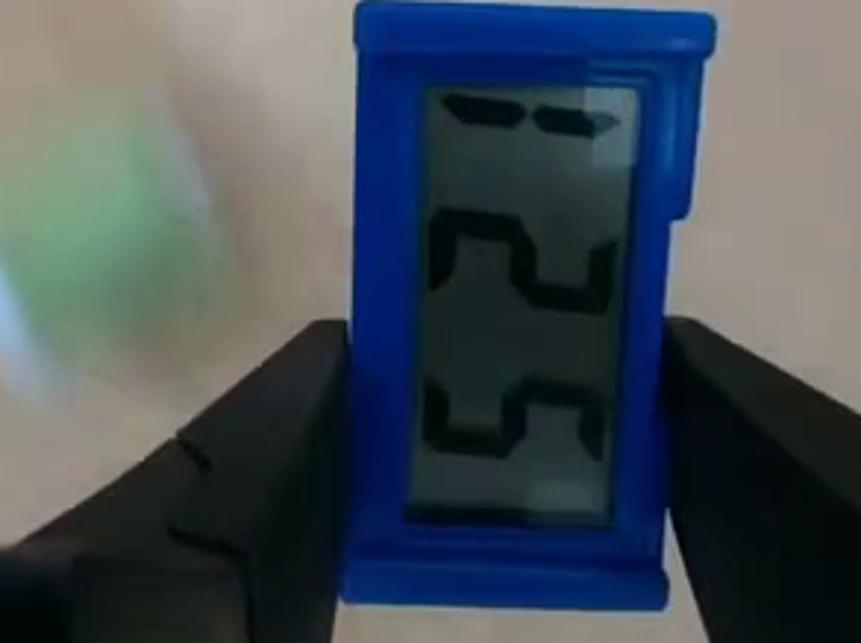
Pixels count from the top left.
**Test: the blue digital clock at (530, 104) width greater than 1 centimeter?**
yep

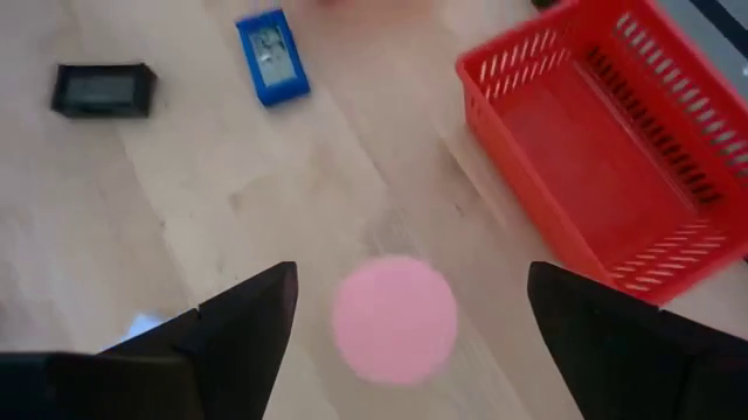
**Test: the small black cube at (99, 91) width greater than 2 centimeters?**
yep

